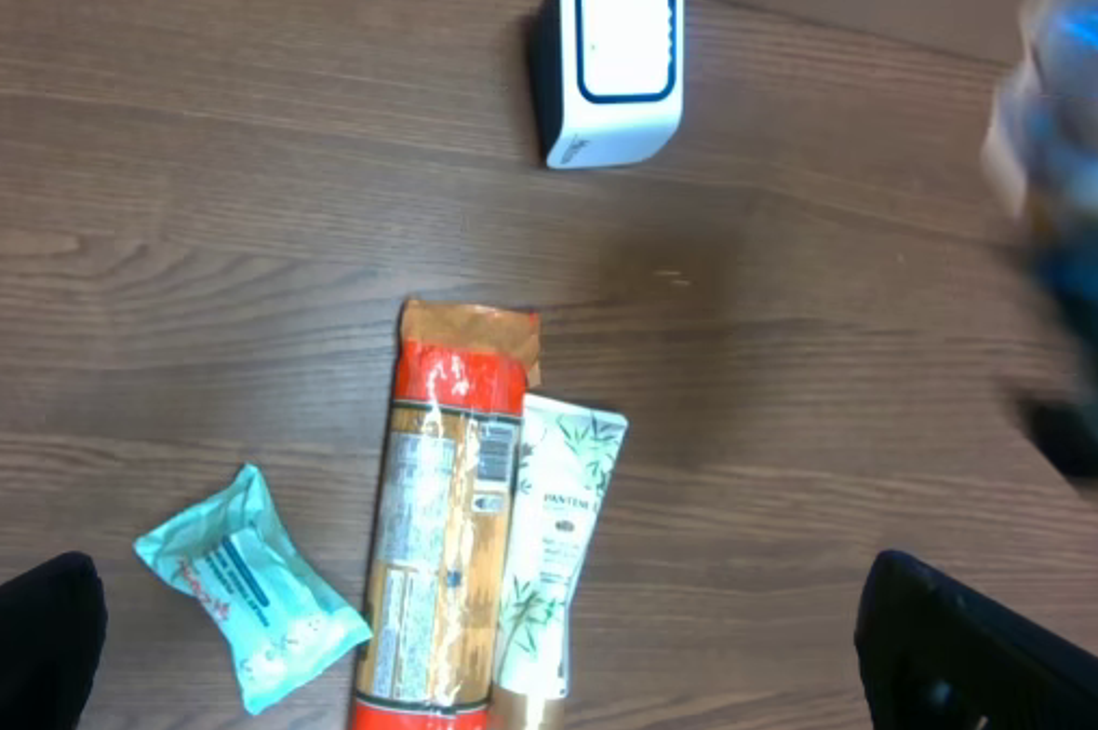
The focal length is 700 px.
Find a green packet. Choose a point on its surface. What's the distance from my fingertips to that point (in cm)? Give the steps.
Where the fingertips would meet: at (457, 593), depth ≈ 9.5 cm
Green packet: at (223, 556), depth ≈ 40.4 cm
Forward = object depth - fingertip depth = 40.4 - 9.5 = 30.9 cm
Right of the fingertips ≈ -13.8 cm
Down from the fingertips ≈ 8.8 cm
Total distance = √(forward² + right² + down²) = √(30.9² + (-13.8)² + 8.8²) = 35.0 cm
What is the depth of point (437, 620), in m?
0.432
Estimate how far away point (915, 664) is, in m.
0.072
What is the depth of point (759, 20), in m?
0.581
